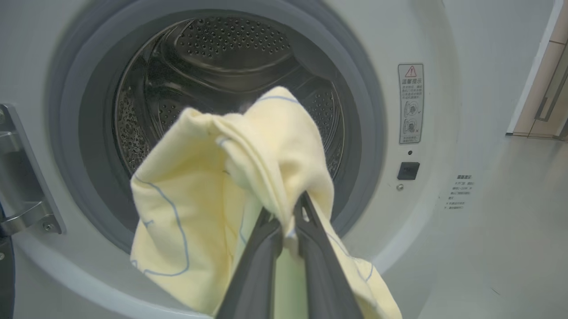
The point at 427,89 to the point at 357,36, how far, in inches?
3.5 in
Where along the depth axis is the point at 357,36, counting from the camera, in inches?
7.3 in
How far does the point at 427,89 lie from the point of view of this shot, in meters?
0.210 m
